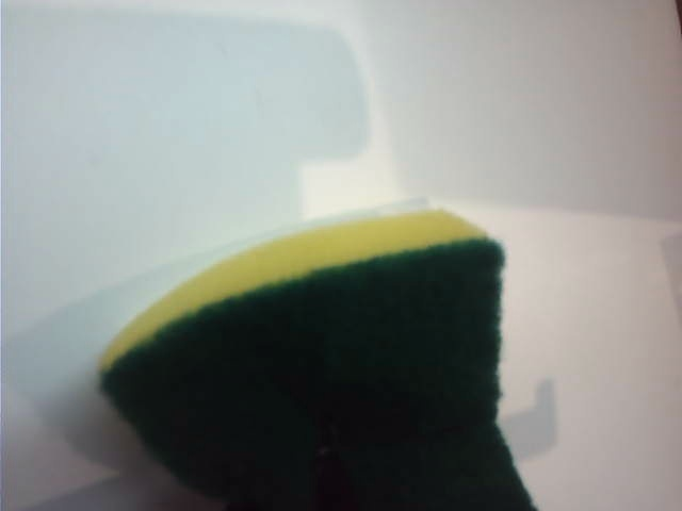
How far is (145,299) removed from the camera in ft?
0.293

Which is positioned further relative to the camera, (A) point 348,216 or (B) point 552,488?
(B) point 552,488

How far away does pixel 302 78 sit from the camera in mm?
100

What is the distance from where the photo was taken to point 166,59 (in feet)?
0.294

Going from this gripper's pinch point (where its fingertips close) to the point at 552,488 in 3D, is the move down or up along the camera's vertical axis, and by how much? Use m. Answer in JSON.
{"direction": "down", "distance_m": 0.025}

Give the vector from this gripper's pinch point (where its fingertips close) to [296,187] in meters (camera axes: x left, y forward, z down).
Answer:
(0.002, 0.006, -0.052)

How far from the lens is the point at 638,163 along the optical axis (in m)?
0.144

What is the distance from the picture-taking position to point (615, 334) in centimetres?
14.1

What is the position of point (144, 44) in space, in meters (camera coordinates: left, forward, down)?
(0.037, 0.088, -0.039)

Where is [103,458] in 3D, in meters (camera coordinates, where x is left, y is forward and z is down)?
(0.044, 0.087, 0.036)

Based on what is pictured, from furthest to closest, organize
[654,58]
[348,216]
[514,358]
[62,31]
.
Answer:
1. [654,58]
2. [514,358]
3. [348,216]
4. [62,31]

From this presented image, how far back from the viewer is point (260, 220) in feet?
0.320

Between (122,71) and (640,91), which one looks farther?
(640,91)

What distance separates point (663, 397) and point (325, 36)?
14.5 centimetres

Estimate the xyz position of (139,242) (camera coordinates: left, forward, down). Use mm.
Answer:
(39, 89, -3)

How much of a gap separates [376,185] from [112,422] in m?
0.070

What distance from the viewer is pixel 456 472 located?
9.4cm

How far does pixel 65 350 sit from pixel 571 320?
121mm

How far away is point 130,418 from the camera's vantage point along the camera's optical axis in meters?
0.085

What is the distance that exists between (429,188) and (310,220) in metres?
0.031

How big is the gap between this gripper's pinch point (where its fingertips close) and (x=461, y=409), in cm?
3.2

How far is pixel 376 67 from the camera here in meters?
0.107

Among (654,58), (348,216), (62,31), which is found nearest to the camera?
(62,31)

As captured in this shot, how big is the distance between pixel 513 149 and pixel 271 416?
0.290ft

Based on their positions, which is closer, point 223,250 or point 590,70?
point 223,250

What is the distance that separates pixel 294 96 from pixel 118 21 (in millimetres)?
34

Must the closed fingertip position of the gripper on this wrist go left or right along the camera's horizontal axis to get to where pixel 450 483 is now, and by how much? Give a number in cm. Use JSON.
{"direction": "right", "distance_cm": 2.8}
